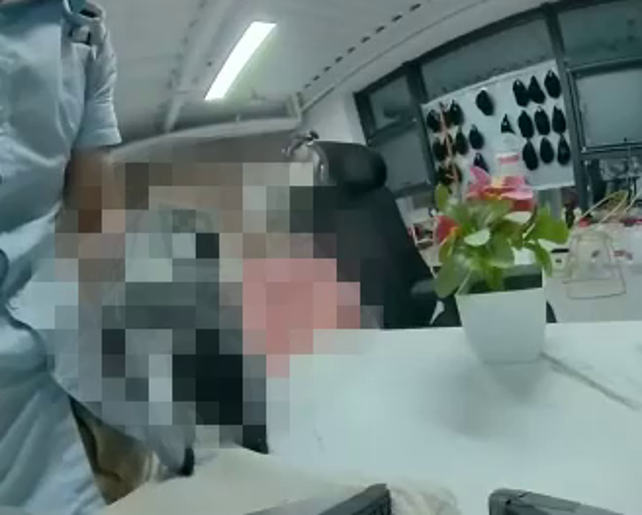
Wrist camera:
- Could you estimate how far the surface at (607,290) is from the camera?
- Roughly 1.420 meters.
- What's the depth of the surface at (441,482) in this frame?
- Roughly 0.120 meters.
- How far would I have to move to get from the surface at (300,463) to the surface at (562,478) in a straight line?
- Roughly 0.175 meters.
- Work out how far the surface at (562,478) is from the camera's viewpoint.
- Roughly 0.083 meters.
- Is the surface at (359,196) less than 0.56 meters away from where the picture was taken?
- No.
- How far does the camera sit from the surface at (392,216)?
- Roughly 1.099 meters.
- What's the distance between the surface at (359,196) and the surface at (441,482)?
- Roughly 0.945 meters.
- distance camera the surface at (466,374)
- Roughly 0.203 meters.
